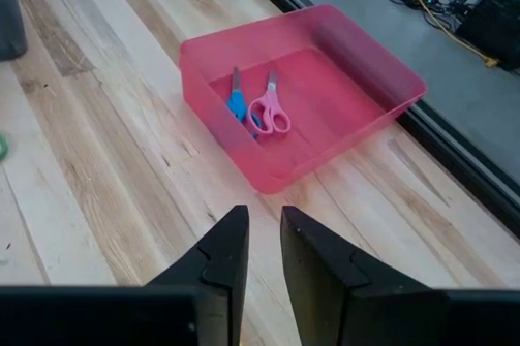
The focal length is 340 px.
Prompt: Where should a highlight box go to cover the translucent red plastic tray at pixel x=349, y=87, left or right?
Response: Right

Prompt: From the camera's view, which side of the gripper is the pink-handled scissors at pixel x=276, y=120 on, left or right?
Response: Right

